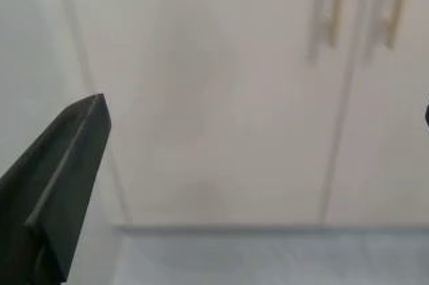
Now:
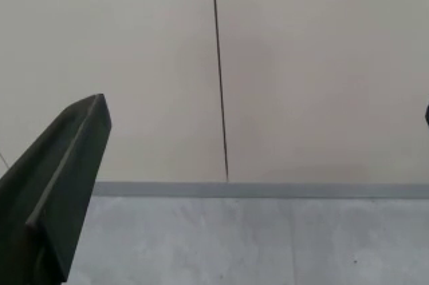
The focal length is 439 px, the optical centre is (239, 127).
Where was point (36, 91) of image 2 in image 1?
[175, 154]
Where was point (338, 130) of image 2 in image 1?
[426, 183]
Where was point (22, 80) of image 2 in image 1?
[165, 145]
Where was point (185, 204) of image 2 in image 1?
[271, 243]
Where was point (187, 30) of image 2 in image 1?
[322, 107]
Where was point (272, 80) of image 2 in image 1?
[382, 145]
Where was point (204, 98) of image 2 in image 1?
[321, 159]
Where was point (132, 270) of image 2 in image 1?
out of view
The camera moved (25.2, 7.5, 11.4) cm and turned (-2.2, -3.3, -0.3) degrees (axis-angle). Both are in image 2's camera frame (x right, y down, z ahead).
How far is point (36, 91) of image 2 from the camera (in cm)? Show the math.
Same point in image 1: (175, 154)
Lens distortion: small
With the camera's turn undone = (175, 154) rotated by (2.2, 3.3, 0.3) degrees = (201, 137)
Parallax in x = 201 - 36 = 165 px
Pixels from centre = 201 - 239 = -38 px
Depth = (focal length · move right - pixels from centre · move ahead) / parallax = (439 · 25.2 - (-38) · 11.4) / 165 = (11062.8 - (-433.2)) / 165 = 11496 / 165 = 69.7 cm
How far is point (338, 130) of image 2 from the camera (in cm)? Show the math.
Same point in image 1: (426, 183)
Lens distortion: small
With the camera's turn undone = (426, 183) rotated by (2.2, 3.3, 0.3) degrees = (456, 168)
Parallax in x = 456 - 338 = 118 px
Pixels from centre = 456 - 239 = 217 px
Depth = (focal length · move right - pixels from centre · move ahead) / parallax = (439 · 25.2 - 217 · 11.4) / 118 = (11062.8 - 2473.8) / 118 = 8589 / 118 = 72.8 cm
